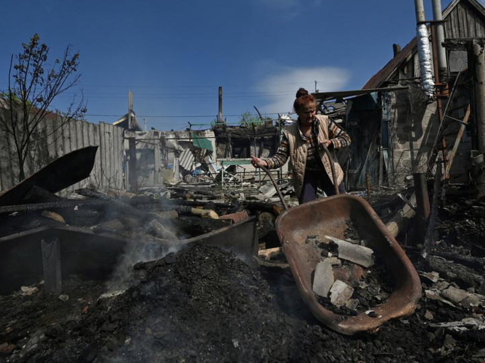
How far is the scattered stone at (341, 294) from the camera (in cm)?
234.6
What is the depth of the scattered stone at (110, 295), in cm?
251.6
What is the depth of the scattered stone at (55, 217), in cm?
338.5
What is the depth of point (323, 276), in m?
2.412
